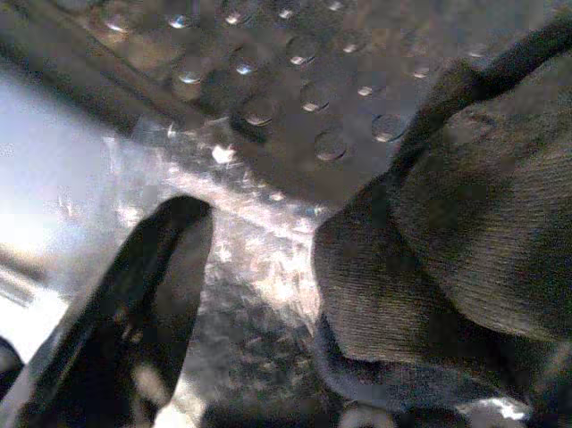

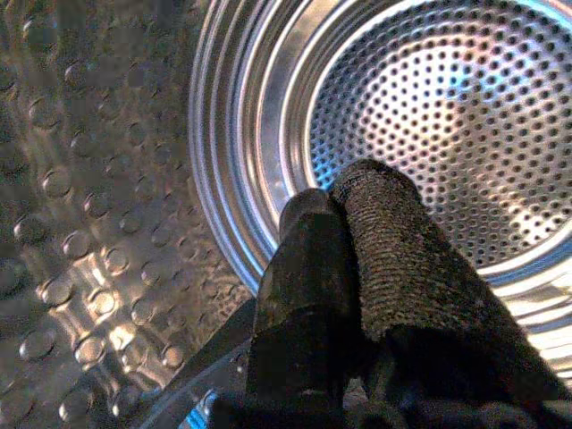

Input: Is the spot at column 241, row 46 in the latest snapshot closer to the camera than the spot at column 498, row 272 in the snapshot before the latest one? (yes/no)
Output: No
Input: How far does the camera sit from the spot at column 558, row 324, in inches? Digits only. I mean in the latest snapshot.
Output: 14.3
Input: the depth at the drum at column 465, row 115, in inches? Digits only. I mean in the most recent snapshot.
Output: 15.9
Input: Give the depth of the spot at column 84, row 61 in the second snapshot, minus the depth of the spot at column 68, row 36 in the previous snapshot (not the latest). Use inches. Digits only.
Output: 4.8
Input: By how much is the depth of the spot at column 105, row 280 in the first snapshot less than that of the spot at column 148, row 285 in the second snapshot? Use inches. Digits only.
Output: 13.6
